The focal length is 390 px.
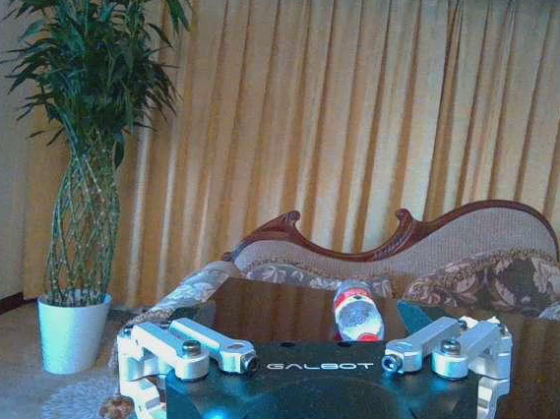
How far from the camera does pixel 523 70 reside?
8.013 feet

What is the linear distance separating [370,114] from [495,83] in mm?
826

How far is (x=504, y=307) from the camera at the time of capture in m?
1.65

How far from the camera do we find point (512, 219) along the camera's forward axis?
1913mm

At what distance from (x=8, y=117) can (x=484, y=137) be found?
117.31 inches

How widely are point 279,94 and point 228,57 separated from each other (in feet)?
1.32

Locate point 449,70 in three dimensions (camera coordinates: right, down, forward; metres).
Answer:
(1.075, -0.885, 2.450)

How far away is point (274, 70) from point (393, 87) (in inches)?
30.16

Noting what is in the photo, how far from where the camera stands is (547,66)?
7.968ft

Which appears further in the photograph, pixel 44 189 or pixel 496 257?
pixel 44 189

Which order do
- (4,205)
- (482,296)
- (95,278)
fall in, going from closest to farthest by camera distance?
1. (482,296)
2. (95,278)
3. (4,205)

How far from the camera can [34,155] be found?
258.2cm

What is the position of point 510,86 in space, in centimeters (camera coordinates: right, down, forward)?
(147.4, -79.1, 245.3)

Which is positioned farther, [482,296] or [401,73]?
[401,73]

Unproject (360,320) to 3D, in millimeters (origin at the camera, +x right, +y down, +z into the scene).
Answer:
(113, 155, 536)

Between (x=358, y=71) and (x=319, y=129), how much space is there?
1.446 feet

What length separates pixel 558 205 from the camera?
246.4 cm

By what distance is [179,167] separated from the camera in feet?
8.45

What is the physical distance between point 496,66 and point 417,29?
21.96 inches

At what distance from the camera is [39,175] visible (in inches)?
102.10

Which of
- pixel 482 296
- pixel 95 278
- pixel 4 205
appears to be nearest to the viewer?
pixel 482 296

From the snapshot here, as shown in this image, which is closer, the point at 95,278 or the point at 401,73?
the point at 95,278

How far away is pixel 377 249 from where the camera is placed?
2.00 meters
